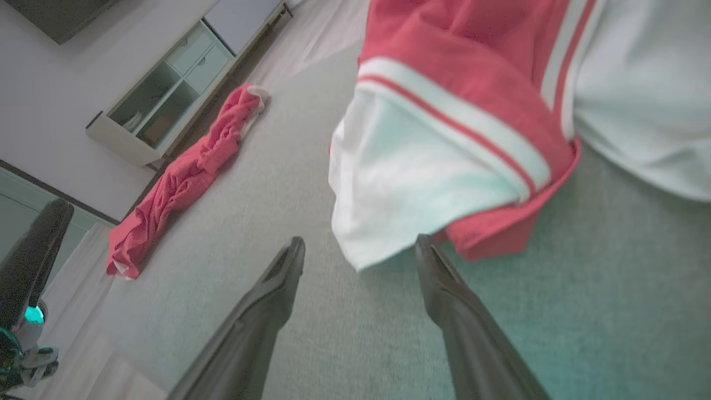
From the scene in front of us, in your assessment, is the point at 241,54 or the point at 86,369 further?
the point at 241,54

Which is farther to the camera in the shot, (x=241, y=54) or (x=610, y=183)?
(x=241, y=54)

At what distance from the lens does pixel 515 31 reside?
121 mm

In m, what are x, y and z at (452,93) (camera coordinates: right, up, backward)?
(0.043, 0.058, -0.122)

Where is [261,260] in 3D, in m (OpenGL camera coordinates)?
(-0.079, -0.032, -0.228)

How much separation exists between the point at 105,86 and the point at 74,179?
612mm

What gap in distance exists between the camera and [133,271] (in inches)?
14.37

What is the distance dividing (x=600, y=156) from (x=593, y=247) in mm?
44

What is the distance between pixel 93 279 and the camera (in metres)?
1.62

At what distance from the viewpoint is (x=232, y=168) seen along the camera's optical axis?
348mm

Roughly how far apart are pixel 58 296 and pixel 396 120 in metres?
2.79

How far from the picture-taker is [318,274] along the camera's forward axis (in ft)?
0.61

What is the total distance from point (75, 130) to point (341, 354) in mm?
2299

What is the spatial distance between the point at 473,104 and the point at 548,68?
0.04 metres

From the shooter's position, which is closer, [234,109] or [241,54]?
[234,109]

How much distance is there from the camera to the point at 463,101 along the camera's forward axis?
12.0 cm

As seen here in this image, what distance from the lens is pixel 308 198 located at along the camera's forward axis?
228 mm

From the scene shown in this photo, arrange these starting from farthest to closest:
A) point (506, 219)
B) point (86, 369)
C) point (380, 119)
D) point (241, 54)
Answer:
point (241, 54) → point (86, 369) → point (380, 119) → point (506, 219)

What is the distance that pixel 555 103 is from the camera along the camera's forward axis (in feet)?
0.41

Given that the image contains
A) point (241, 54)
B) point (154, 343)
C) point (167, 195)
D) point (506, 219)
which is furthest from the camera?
point (241, 54)

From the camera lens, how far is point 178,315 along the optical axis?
268 mm

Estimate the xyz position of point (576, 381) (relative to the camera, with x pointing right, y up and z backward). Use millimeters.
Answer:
(82, -59, -98)

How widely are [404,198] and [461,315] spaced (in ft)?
0.22
